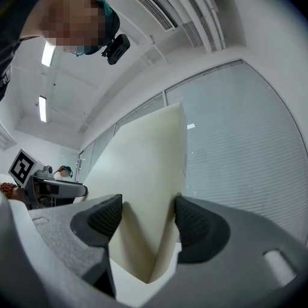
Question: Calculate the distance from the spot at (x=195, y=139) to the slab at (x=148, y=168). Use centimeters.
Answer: 71.6 centimeters

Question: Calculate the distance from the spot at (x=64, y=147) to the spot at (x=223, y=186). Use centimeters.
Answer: 469.6 centimeters

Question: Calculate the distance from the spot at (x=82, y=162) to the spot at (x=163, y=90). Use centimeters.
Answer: 325.8 centimeters

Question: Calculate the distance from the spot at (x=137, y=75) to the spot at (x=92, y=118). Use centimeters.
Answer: 227.7 centimeters

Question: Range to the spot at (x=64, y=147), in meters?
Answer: 2.739 meters

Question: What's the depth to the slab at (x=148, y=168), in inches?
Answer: 4.6 inches

